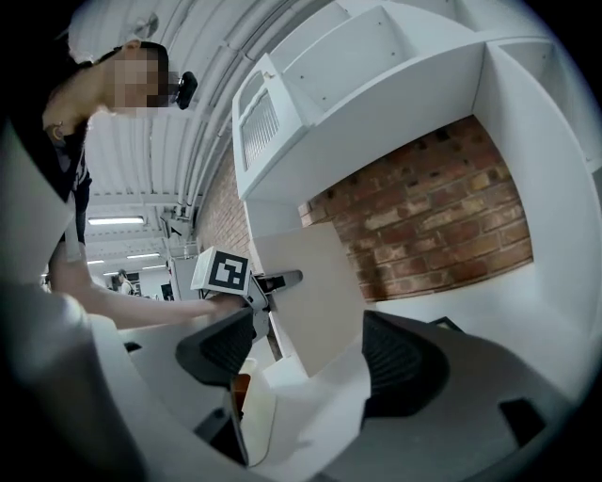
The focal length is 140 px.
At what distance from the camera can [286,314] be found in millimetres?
254

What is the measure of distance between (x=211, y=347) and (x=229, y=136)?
1.955 meters

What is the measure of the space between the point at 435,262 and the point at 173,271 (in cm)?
253.7

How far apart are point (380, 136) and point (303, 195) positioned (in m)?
0.312

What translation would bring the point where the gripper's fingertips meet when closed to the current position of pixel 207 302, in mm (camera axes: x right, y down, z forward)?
(-125, 29, 57)

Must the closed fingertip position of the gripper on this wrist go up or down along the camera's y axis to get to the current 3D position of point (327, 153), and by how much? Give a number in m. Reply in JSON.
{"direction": "up", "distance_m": 0.273}

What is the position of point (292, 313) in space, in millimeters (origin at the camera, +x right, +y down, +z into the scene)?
(-25, 140, 260)

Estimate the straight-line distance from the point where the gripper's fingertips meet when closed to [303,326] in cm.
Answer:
19.6

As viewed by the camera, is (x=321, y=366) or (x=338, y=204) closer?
(x=321, y=366)

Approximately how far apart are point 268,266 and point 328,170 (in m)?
0.319

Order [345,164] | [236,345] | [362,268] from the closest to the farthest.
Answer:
[236,345] < [345,164] < [362,268]

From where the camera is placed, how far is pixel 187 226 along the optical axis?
2.703 m

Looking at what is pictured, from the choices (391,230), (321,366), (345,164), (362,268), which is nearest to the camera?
(321,366)

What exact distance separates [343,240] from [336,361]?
40.7 centimetres

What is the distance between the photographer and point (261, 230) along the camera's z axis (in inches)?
17.02

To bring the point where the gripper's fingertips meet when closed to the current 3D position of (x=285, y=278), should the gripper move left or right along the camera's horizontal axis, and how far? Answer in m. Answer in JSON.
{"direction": "left", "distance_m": 0.027}

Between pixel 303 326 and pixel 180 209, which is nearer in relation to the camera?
pixel 303 326

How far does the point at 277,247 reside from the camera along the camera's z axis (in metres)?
0.291

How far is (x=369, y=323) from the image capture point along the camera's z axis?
7.3 centimetres

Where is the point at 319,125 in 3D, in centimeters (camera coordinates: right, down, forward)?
(2.8, -22.6, 22.9)

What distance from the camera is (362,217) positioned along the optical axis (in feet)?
1.604

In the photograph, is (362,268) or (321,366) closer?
(321,366)

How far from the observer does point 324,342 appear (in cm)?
27.7

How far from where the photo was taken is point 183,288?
1.593 metres

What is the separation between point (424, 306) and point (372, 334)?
39.5cm

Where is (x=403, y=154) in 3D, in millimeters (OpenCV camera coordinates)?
(325, -287, 366)

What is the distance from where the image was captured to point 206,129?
1005 mm
